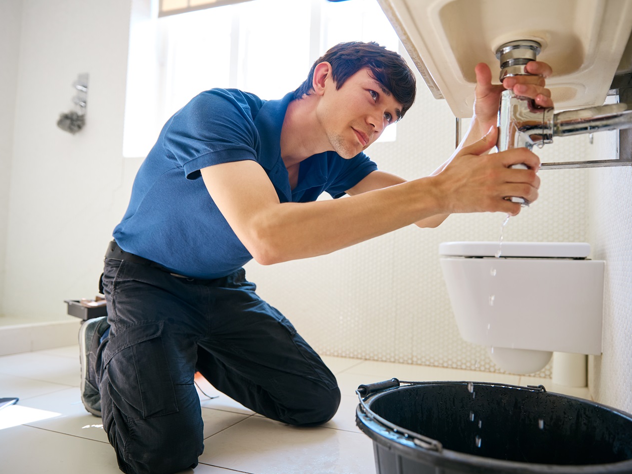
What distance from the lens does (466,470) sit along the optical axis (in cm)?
46

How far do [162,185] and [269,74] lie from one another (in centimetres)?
175

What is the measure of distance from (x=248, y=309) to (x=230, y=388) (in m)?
0.23

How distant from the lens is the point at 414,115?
2175mm

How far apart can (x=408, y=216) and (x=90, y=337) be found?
43.8 inches

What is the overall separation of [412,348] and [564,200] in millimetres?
840

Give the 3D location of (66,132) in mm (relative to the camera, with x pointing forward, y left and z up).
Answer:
(2975, 1452, 608)

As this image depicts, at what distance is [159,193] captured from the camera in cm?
117

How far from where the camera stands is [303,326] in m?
2.35

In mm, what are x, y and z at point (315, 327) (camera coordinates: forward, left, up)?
(2321, 3, -418)

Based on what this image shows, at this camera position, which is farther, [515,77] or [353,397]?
[353,397]

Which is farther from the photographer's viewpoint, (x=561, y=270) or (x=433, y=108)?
(x=433, y=108)

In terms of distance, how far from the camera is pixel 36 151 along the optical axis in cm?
308

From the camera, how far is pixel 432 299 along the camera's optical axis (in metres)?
2.08

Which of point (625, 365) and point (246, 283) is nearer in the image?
point (625, 365)

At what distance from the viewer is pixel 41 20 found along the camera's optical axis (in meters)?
3.13

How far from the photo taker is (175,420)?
106 centimetres

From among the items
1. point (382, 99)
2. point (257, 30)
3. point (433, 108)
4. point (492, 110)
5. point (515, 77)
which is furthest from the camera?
point (257, 30)

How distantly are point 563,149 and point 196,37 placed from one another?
2.12 metres

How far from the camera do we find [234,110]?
3.30 feet

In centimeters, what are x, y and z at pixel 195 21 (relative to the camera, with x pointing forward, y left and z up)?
(294, 70, 125)

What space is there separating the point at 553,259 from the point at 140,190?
1.08 m

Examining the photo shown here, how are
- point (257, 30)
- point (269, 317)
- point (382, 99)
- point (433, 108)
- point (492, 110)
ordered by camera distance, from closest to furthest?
point (492, 110) → point (382, 99) → point (269, 317) → point (433, 108) → point (257, 30)
